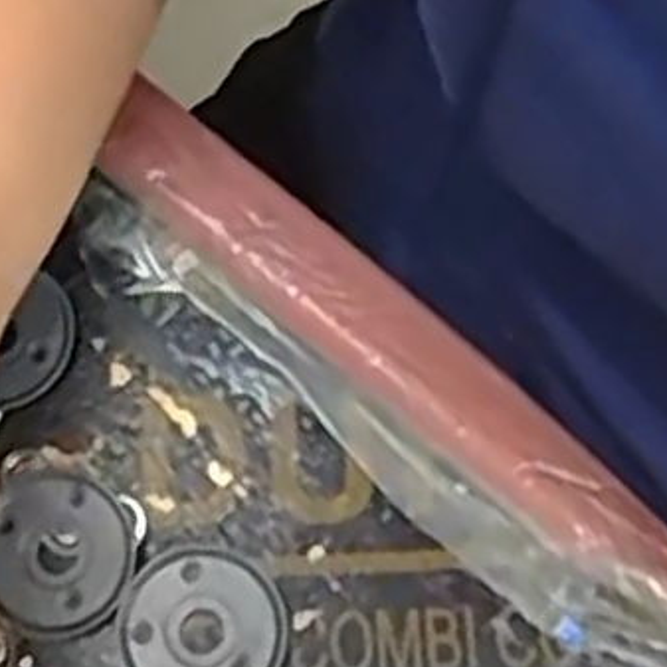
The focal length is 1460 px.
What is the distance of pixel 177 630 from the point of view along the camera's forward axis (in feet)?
1.241

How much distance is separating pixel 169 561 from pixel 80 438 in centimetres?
4.2

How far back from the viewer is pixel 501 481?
38.9 centimetres

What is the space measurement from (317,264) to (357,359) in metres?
0.029

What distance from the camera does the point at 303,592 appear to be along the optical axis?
387 mm

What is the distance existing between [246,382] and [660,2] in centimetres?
18.6

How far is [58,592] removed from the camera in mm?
378

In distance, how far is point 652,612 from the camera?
382 millimetres

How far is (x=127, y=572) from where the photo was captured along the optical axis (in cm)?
38.3

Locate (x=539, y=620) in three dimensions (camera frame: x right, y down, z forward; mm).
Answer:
(54, 75, 387)

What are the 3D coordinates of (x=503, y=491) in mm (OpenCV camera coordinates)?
(45, 42, 389)

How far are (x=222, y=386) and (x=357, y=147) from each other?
0.117 m

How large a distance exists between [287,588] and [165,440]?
5.2 cm

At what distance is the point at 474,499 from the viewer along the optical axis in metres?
0.393

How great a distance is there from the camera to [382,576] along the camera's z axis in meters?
0.389

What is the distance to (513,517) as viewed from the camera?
39.1 centimetres

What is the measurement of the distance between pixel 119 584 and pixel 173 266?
90 millimetres

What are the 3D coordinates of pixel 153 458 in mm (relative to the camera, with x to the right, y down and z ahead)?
(-49, 34, 395)
